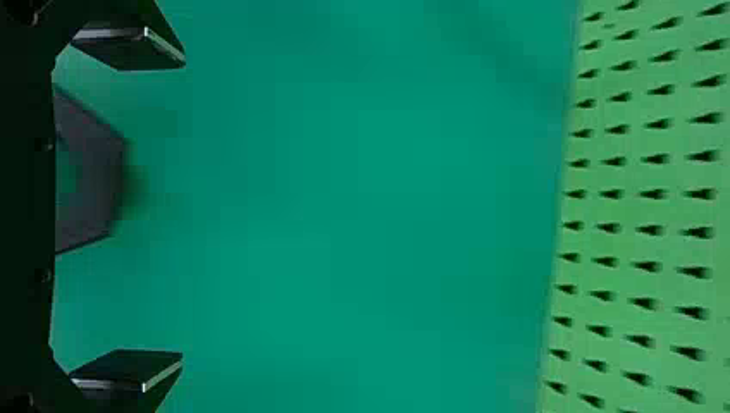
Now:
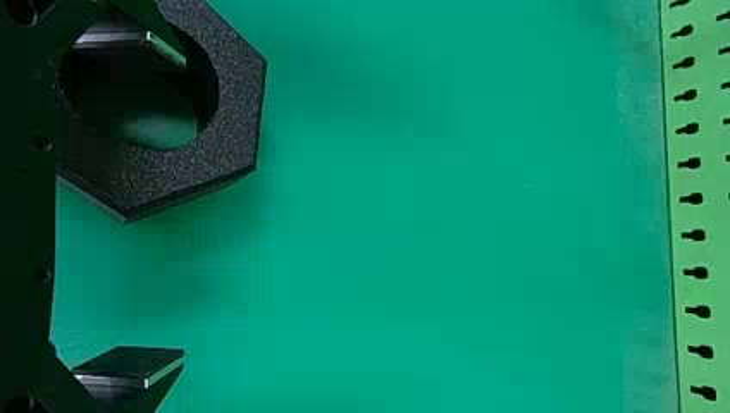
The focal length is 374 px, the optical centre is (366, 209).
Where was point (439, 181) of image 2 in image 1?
[335, 204]
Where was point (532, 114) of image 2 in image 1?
[434, 145]
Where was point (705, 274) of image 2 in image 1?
[573, 290]
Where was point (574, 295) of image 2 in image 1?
[453, 305]
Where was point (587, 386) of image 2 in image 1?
[456, 381]
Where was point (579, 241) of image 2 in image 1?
[464, 259]
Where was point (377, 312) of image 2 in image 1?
[265, 317]
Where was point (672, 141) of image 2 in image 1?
[566, 172]
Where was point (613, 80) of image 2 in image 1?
[518, 114]
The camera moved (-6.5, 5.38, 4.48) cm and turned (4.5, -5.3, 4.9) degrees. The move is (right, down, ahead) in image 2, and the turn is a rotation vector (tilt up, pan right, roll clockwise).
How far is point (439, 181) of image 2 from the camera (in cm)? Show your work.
Match in image 1: (335, 204)
Lens distortion: small
With the camera's turn undone = (335, 204) rotated by (-4.5, 5.3, -4.9) degrees = (371, 235)
Parallax in x = 371 - 439 = -68 px
Pixels from centre = 371 - 366 = 5 px
Depth = (focal length * move right - pixels from centre * move ahead) / parallax = (374 * (-6.5) - 5 * 4.48) / (-68) = (-2431 - 22.4) / (-68) = -2453.4 / (-68) = 36.1 cm
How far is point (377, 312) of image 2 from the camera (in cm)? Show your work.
Match in image 1: (265, 317)
Lens distortion: small
With the camera's turn undone = (265, 317) rotated by (-4.5, 5.3, -4.9) degrees = (310, 354)
Parallax in x = 310 - 377 = -67 px
Pixels from centre = 310 - 366 = -56 px
Depth = (focal length * move right - pixels from centre * move ahead) / parallax = (374 * (-6.5) - (-56) * 4.48) / (-67) = (-2431 - (-250.88)) / (-67) = -2180.12 / (-67) = 32.5 cm
